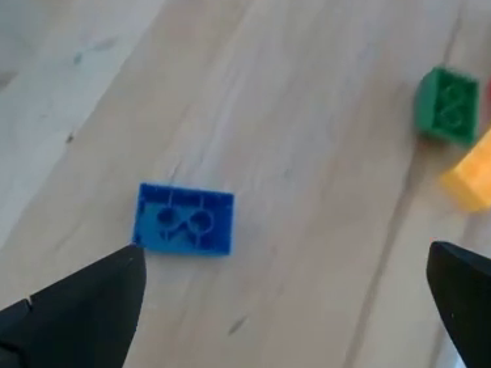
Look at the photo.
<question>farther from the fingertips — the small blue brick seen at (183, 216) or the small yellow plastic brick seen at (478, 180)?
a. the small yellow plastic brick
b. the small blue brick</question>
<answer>a. the small yellow plastic brick</answer>
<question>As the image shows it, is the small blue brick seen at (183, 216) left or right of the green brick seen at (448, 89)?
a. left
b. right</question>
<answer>a. left</answer>
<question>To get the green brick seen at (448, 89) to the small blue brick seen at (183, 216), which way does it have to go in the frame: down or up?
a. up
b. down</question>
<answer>b. down</answer>
